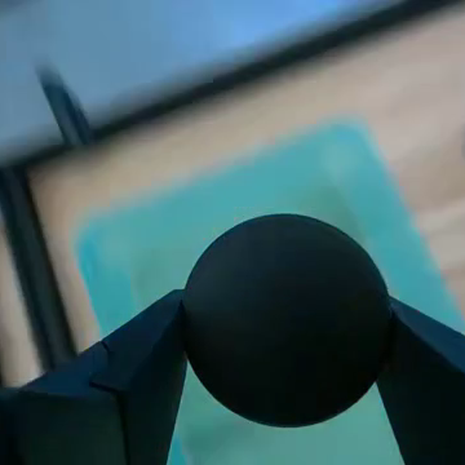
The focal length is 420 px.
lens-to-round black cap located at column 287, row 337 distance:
9cm
